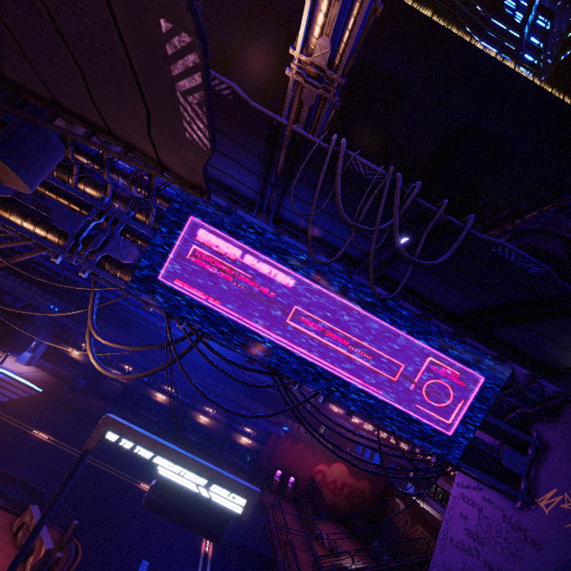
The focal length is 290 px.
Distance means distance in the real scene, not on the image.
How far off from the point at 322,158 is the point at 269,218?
156 inches

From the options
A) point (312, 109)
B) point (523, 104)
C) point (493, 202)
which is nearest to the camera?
point (312, 109)

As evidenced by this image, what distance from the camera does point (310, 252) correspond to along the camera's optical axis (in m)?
5.75

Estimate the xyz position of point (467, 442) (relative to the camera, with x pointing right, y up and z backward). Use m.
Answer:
(6.99, -6.02, -10.98)

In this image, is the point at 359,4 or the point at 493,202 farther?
the point at 493,202

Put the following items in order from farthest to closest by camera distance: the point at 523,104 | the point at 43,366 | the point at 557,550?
1. the point at 523,104
2. the point at 43,366
3. the point at 557,550

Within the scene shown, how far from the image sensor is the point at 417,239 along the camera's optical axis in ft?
26.7

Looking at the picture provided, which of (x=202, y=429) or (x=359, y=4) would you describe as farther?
(x=202, y=429)

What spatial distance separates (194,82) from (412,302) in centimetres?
1036

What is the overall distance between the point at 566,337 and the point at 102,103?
13.0 m

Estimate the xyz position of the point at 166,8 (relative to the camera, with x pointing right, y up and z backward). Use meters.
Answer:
(-0.87, 2.02, -2.08)

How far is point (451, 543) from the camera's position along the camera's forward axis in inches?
531

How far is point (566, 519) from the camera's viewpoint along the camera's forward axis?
10.2 meters

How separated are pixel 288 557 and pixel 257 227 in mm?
23152

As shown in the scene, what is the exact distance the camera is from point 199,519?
8.39 metres

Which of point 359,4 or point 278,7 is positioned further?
point 278,7

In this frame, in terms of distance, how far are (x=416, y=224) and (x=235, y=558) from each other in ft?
71.3

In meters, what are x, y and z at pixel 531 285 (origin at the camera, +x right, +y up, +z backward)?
(6.51, -0.01, -7.57)

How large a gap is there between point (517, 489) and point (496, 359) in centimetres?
613

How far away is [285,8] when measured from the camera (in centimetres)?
5541

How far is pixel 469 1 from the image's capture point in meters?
74.2

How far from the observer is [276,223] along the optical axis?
10.4m

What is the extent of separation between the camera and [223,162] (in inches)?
364
